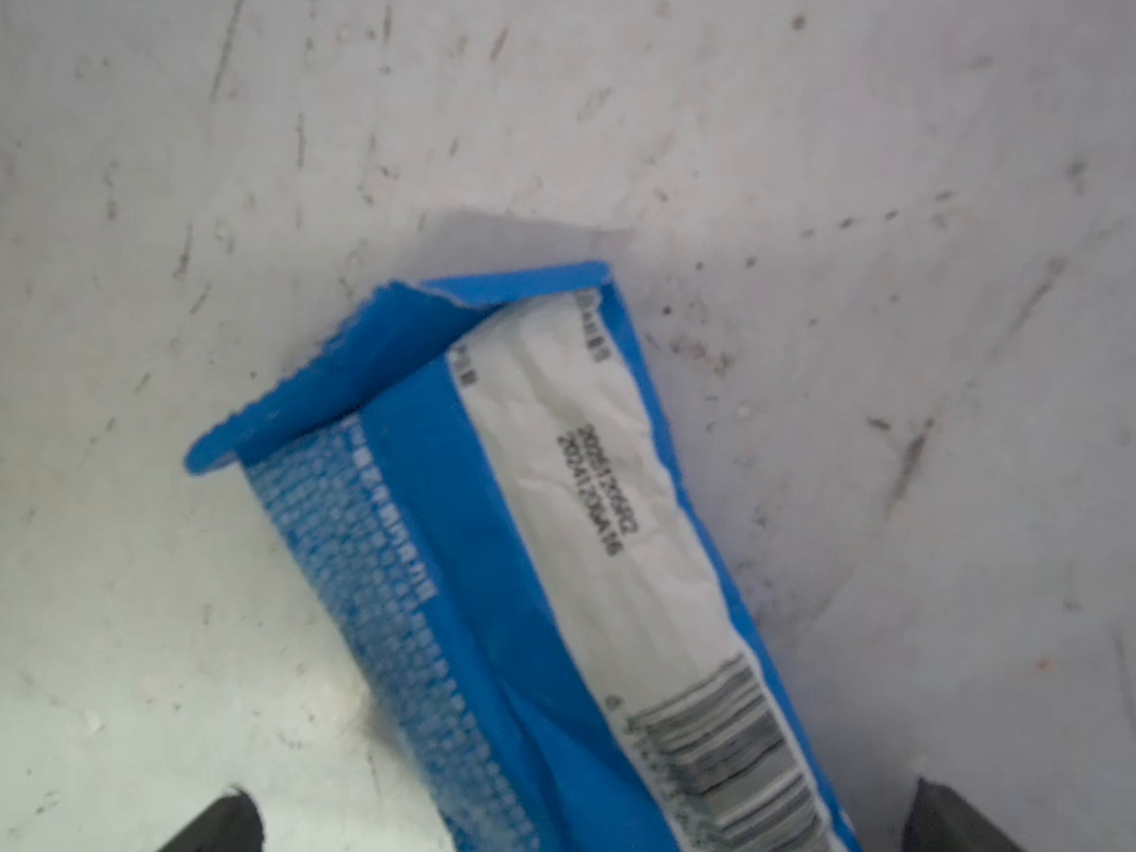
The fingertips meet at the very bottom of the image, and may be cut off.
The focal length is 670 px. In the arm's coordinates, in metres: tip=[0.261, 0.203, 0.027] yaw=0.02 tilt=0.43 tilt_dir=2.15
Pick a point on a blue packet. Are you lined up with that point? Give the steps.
Blue packet: pixel (461, 463)
Where the gripper would land: (565, 823)
Gap right in the image ~ -0.012 m
Gap up in the image ~ 0.048 m
Image right, in the arm's axes = (cos(yaw), sin(yaw)) = (cos(0.02), sin(0.02)) = (1.000, 0.020)
Image up, in the arm's axes = (-sin(yaw), cos(yaw)) = (-0.020, 1.000)
Move = gap right * image right + gap up * image up = -0.012 * (1.000, 0.020) + 0.048 * (-0.020, 1.000) = (-0.013, 0.048) m
New position = tip + move = (0.261, 0.203) + (-0.013, 0.048) = (0.248, 0.251) m
Distance to move = sqrt((-0.013)**2 + 0.048**2) = 0.050 m
Lined up (within 0.02 m)? 0.050 >= 0.02, so no
